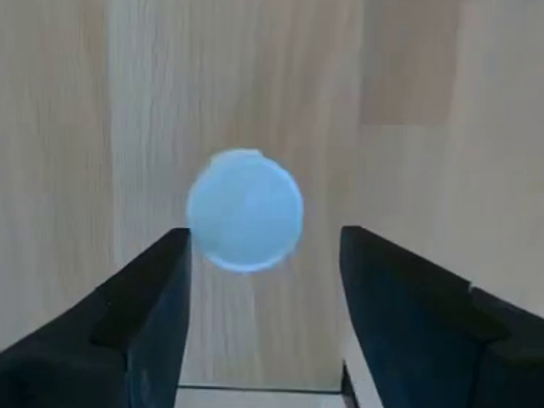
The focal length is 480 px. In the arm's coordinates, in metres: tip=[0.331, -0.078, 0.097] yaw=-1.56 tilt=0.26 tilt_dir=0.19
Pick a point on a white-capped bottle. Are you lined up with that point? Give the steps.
White-capped bottle: at (246, 211)
Going straight down, the gripper lands at: (264, 252)
Offset right in the image ~ -0.005 m
Offset up in the image ~ 0.010 m
Image right, in the arm's axes = (cos(yaw), sin(yaw)) = (cos(-1.56), sin(-1.56)) = (0.011, -1.000)
Image up, in the arm's axes = (-sin(yaw), cos(yaw)) = (1.000, 0.011)
Move = offset right * image right + offset up * image up = -0.005 * (0.011, -1.000) + 0.010 * (1.000, 0.011) = (0.010, 0.005) m
New position = tip + move = (0.331, -0.078) + (0.010, 0.005) = (0.341, -0.073) m
Distance to move = sqrt(0.010**2 + 0.005**2) = 0.011 m
Lined up (within 0.02 m)? 0.011 < 0.02, so yes
